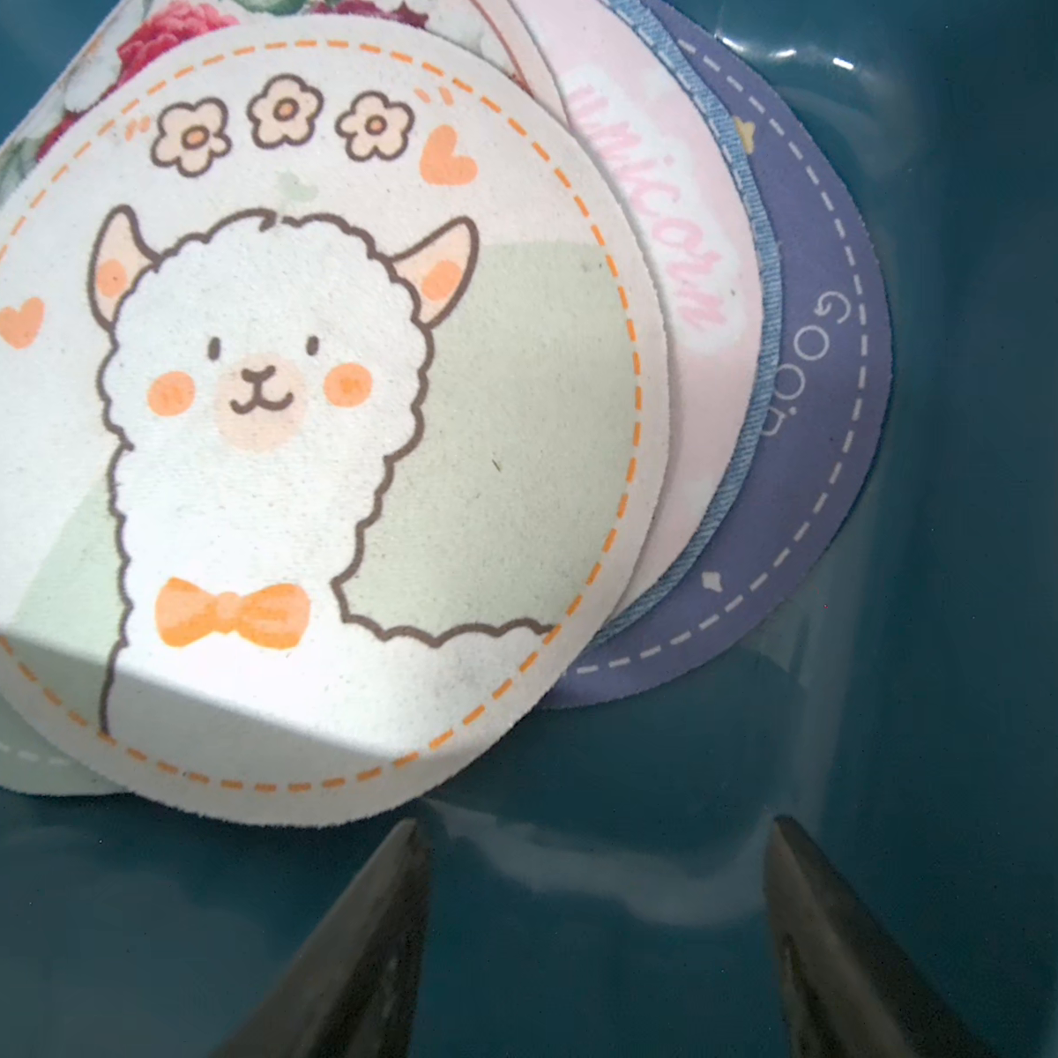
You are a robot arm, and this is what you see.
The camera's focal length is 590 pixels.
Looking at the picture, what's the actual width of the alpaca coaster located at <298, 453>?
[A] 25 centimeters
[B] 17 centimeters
B
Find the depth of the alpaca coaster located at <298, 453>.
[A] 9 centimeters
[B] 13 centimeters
B
